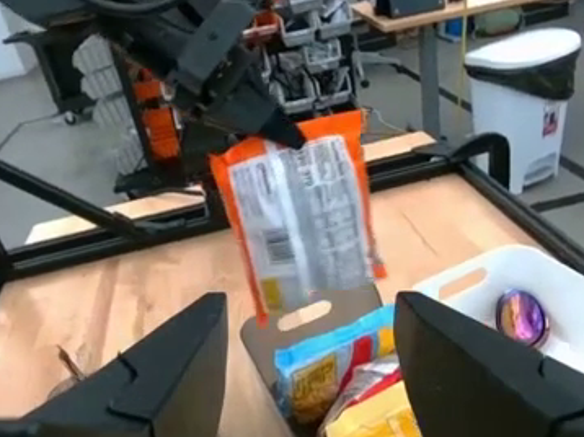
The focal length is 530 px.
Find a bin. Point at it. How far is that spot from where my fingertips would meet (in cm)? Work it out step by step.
Where the fingertips would meet: pixel (309, 311), depth ~ 10.9 cm
Bin: pixel (522, 66), depth ~ 202.5 cm
Ahead = object depth - fingertip depth = 202.5 - 10.9 = 191.6 cm
Right of the fingertips ~ 101.0 cm
Down from the fingertips ~ -62.0 cm
Total distance = sqrt(ahead**2 + right**2 + down**2) = sqrt(191.6**2 + 101.0**2 + (-62.0)**2) = 225.3 cm
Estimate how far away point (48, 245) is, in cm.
84.7
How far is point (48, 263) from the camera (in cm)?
80.8
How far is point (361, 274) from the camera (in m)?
0.41
